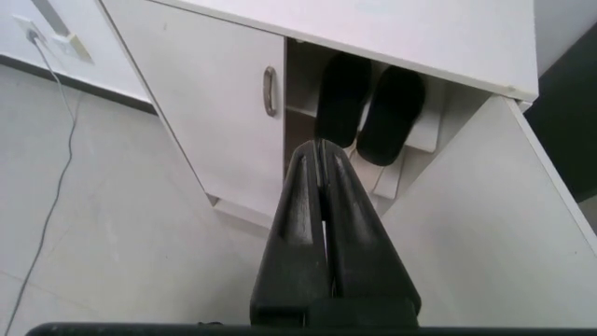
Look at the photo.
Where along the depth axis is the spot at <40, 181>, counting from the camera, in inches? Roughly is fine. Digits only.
53

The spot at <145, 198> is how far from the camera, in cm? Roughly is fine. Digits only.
130

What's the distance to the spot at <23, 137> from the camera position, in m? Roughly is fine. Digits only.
1.45

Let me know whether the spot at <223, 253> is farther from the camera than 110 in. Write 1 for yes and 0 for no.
0

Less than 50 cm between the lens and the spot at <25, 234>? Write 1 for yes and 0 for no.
0

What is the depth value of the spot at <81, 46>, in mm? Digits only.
1064

